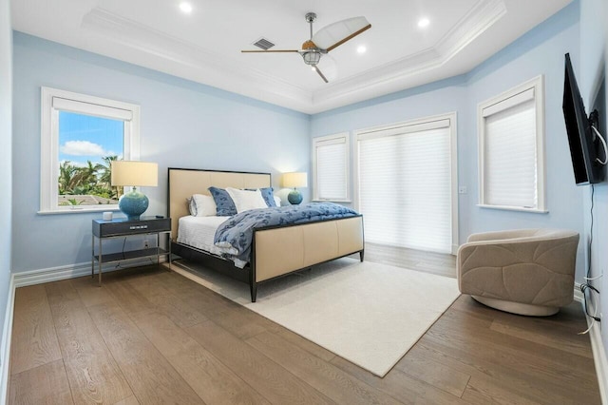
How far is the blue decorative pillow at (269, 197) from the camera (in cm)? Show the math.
Edges: (265, 187), (270, 207)
True size ≈ 35.1 cm
Apparent size = √((270 − 265)² + (207 − 187)²) = 21 px
Focal length ≈ 270 px
Depth = focal length × true size / apparent size = 270 × 35.1 / 21 = 451.3 cm
